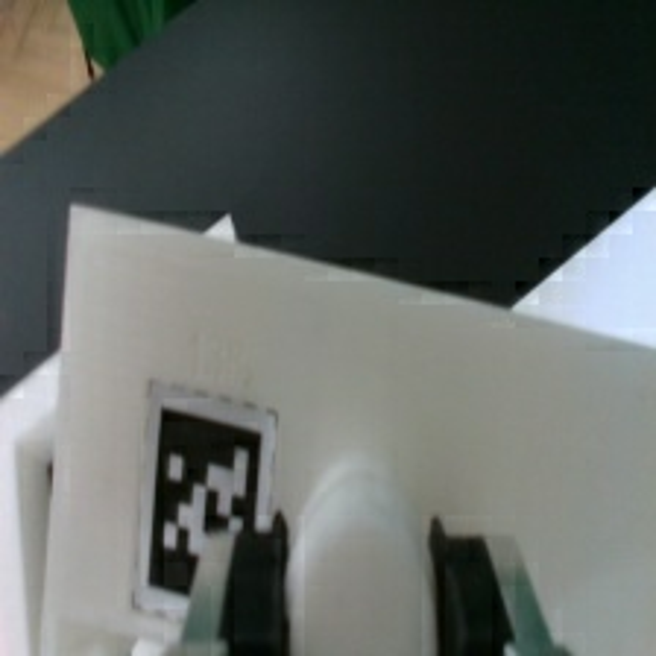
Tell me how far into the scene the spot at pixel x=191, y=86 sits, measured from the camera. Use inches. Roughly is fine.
14 inches

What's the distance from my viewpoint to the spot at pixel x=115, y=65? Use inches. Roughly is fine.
15 inches

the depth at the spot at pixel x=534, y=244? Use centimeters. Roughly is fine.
29 centimeters

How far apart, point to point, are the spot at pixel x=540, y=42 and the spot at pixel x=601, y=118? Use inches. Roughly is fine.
2 inches

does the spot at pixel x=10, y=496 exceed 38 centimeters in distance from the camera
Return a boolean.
False

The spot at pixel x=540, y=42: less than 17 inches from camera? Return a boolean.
True

